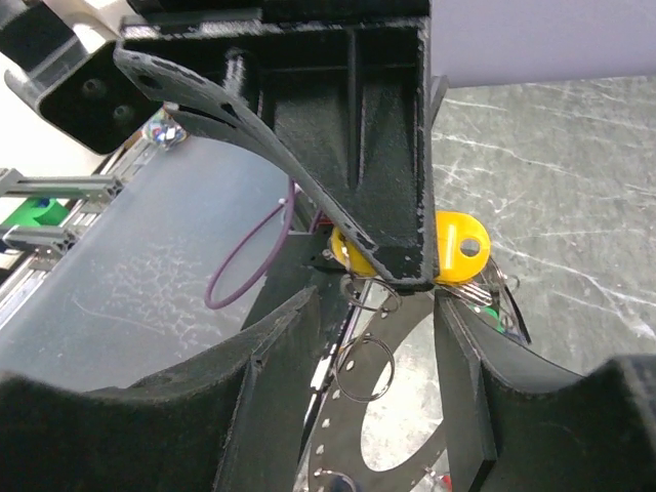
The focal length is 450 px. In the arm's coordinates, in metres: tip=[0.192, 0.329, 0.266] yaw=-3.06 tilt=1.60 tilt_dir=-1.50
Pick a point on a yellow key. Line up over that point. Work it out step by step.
Yellow key: pixel (460, 230)
Going straight down, the gripper lands at: (377, 299)
Gap right in the picture ≈ 0.031 m
Gap up in the picture ≈ 0.009 m
Picture right, in the arm's axes = (cos(yaw), sin(yaw)) = (cos(-3.06), sin(-3.06)) = (-0.997, -0.082)
Picture up, in the arm's axes = (-sin(yaw), cos(yaw)) = (0.082, -0.997)
Move = gap right * picture right + gap up * picture up = 0.031 * (-0.997, -0.082) + 0.009 * (0.082, -0.997) = (-0.030, -0.012) m
New position = tip + move = (0.192, 0.329) + (-0.030, -0.012) = (0.162, 0.317) m
Distance to move = sqrt((-0.030)^2 + (-0.012)^2) = 0.032 m
Lined up to begin with (within 0.02 m)? 0.032 >= 0.02, so no
